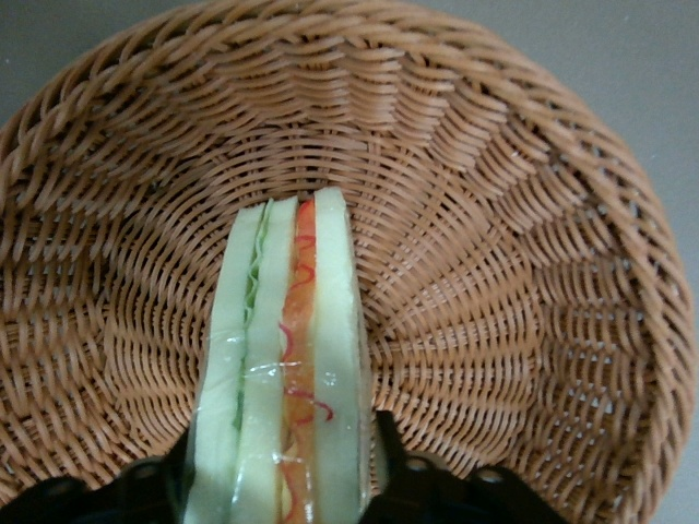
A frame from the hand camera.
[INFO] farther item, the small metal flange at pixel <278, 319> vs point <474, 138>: Not in this picture.
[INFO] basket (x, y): <524, 251>
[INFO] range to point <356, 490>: 4.6 inches.
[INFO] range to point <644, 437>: 6.3 inches.
